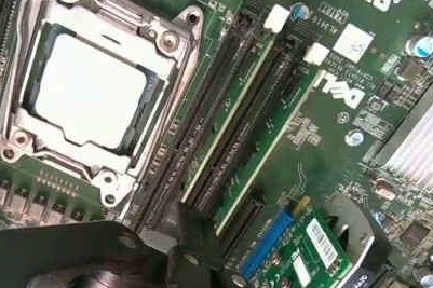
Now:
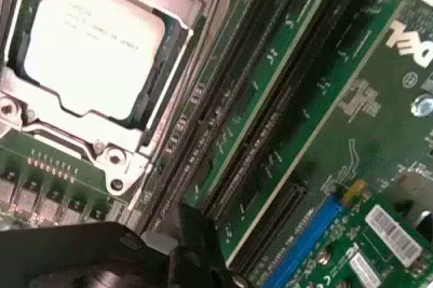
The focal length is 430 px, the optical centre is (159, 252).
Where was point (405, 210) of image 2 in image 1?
[333, 224]
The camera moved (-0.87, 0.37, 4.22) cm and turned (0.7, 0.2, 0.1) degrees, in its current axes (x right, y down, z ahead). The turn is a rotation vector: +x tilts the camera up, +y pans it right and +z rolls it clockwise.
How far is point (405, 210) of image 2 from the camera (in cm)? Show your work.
In image 1: (333, 224)
Lens distortion: small
Without the rotation = (333, 224) rotated by (-0.7, -0.2, -0.1) degrees = (331, 229)
Parallax in x = 331 - 405 = -74 px
Pixels from centre = 331 - 159 = 172 px
Depth = (focal length * move right - pixels from centre * move ahead) / parallax = (430 * (-0.87) - 172 * 4.22) / (-74) = (-374.1 - 725.84) / (-74) = -1099.94 / (-74) = 14.9 cm
